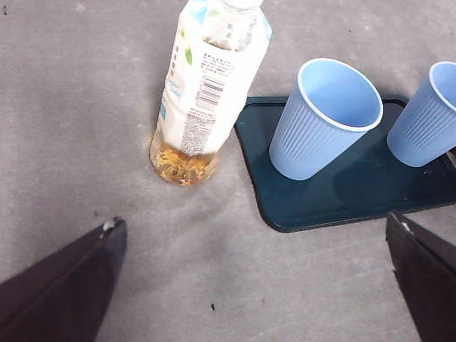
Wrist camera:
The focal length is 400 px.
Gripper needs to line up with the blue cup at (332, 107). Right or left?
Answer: Right.
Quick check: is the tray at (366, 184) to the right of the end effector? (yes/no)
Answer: Yes.
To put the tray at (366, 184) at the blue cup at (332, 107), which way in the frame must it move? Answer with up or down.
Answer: Up.
